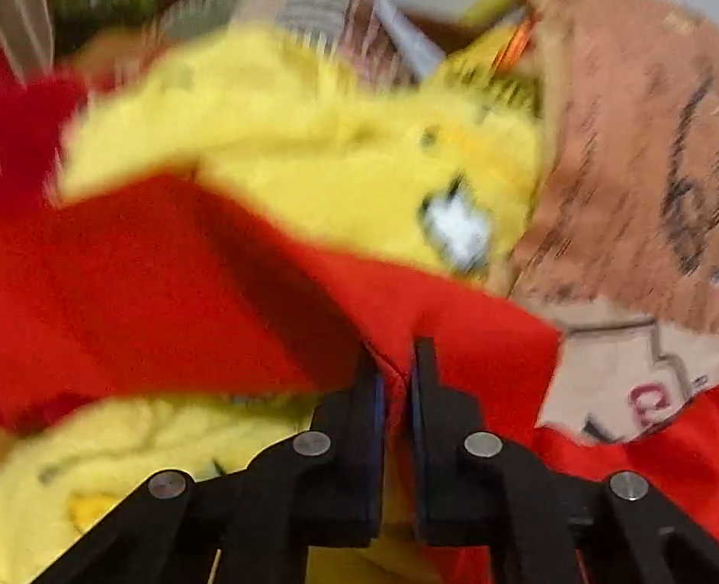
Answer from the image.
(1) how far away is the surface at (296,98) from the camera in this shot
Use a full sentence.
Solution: The estimated depth of the surface at (296,98) from the camera is 25.3cm.
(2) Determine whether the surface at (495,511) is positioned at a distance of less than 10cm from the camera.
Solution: Yes
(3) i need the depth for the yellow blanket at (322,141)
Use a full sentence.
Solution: Seen from the camera, the yellow blanket at (322,141) lies at a depth of 23.6cm.
